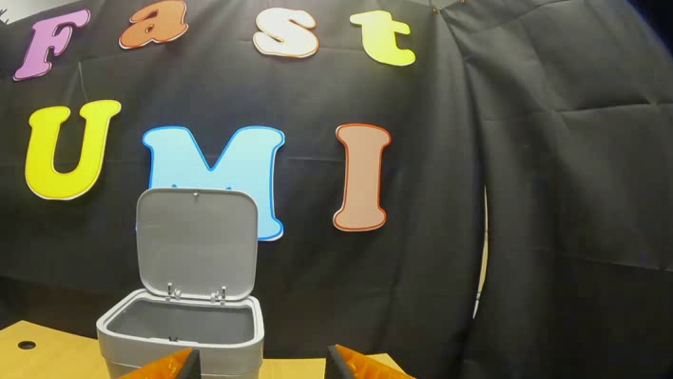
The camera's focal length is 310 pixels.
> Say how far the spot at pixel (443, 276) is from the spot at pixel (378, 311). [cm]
~21.1 centimeters.
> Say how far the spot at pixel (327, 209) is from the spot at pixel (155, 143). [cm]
~45.5 centimeters.
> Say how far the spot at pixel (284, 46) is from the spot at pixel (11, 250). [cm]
~104.7 centimeters.
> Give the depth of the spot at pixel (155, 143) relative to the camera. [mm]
~617 millimeters.
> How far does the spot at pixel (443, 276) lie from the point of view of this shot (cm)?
~74.4 centimeters.
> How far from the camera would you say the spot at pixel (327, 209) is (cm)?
~73.7 centimeters.
